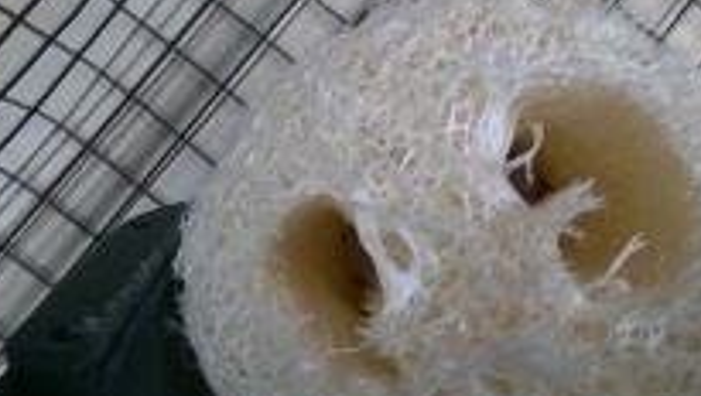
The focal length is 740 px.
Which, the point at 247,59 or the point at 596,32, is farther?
the point at 247,59

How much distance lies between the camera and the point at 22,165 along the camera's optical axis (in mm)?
153

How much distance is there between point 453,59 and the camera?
7.3 centimetres

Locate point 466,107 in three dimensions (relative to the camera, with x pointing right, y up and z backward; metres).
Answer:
(0.011, 0.009, -0.071)

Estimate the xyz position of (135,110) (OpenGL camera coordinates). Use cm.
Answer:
(-4.3, 1.8, -15.4)

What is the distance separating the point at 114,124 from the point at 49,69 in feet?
0.06

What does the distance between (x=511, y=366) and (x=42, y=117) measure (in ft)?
0.40

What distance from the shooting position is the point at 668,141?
0.230 feet

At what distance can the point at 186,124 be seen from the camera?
154mm

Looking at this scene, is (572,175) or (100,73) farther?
(100,73)

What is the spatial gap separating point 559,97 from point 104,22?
10.9cm

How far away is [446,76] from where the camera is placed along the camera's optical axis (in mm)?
72

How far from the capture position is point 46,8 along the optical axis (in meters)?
0.15

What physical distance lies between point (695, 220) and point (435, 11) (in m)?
0.03

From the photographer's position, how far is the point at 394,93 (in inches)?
2.86

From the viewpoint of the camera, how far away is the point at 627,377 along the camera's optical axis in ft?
0.21

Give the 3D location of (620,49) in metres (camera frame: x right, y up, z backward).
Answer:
(0.027, 0.015, -0.073)

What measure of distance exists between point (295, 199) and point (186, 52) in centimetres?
9.3

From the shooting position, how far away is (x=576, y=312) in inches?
2.60

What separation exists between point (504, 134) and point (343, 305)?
2.3 cm

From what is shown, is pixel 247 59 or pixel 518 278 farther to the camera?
pixel 247 59
